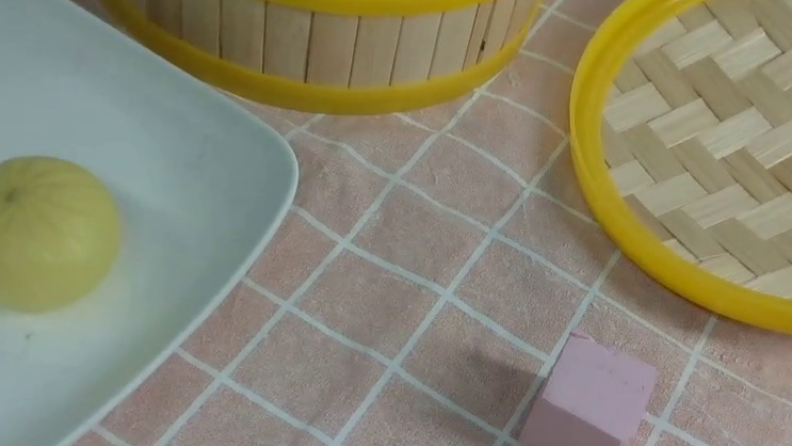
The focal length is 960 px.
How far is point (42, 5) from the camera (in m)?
0.417
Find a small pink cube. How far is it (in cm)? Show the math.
Position in the image: (580, 429)
Edge pixels: (542, 388), (636, 435)
Apparent span = sqrt((636 - 542)^2 + (435 - 388)^2) = 105 px
Actual span: about 3.5 cm
Distance = focal length * actual span / apparent span = 960 * 3.5 / 105 = 32.0 cm
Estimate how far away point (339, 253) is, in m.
0.387
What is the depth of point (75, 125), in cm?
39.1
